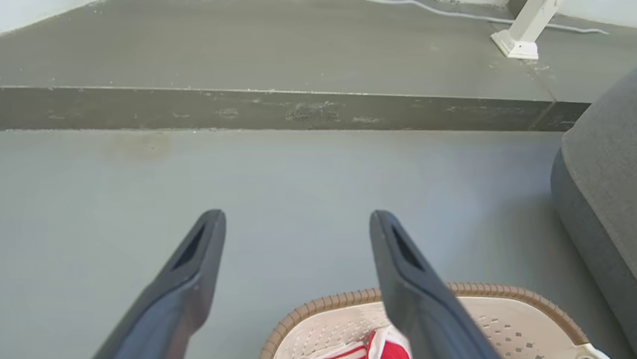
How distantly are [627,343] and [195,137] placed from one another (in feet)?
2.105

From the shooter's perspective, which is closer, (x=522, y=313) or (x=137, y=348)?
(x=137, y=348)

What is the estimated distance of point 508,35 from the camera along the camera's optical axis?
2.437 feet

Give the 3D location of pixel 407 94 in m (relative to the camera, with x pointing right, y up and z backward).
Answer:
(0.137, 0.133, -0.589)

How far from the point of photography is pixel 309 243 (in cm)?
47.0

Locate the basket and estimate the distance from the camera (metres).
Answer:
[523,332], 0.337 metres

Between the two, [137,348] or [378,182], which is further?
[378,182]

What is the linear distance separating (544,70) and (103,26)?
78.4cm

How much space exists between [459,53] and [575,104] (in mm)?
224

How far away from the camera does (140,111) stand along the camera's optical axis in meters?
0.502

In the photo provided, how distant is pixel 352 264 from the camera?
0.464 meters

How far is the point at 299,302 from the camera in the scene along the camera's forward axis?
0.419 m

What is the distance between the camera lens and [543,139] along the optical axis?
713 mm

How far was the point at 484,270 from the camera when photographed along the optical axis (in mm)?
502

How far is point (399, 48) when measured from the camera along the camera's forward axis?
66.8cm

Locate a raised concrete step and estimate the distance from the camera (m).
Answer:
(226, 106), 0.528 m

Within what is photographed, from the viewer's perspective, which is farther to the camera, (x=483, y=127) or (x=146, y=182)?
(x=483, y=127)

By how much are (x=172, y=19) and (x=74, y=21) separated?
15.0 cm

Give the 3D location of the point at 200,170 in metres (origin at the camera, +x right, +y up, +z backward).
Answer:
(-0.168, 0.013, -0.504)
